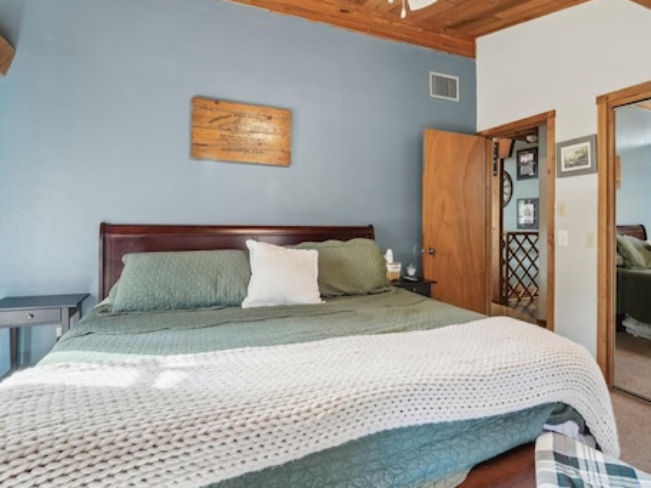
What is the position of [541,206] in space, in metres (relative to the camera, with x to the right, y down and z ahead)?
(2.58, -0.45, 4.53)

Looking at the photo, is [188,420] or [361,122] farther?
[361,122]

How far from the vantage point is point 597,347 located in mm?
2757

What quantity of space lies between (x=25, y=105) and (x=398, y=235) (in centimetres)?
278

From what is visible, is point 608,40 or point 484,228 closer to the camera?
point 608,40

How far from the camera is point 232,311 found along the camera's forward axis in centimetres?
211

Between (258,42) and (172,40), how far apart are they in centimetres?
60

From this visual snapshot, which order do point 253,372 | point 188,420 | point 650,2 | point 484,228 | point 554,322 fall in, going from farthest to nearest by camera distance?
point 484,228 > point 554,322 > point 650,2 > point 253,372 > point 188,420

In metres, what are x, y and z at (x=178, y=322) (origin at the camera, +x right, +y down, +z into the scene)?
(-0.66, 0.35, 1.89)

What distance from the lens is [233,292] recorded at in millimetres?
2282

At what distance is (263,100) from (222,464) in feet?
8.76

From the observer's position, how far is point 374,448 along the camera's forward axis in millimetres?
1078

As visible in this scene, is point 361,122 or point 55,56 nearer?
point 55,56

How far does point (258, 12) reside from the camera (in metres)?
2.99

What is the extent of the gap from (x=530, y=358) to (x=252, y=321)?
46.4 inches

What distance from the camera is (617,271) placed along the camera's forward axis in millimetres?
2672

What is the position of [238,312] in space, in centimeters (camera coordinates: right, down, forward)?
(-43, 34, 207)

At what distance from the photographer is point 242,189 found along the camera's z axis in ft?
9.92

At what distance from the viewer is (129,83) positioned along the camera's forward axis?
9.02 feet

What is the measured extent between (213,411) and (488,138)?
3.62 metres

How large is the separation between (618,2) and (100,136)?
3.64 m

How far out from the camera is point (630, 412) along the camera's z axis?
240 cm

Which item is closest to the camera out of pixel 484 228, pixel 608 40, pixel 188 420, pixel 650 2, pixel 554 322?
pixel 188 420
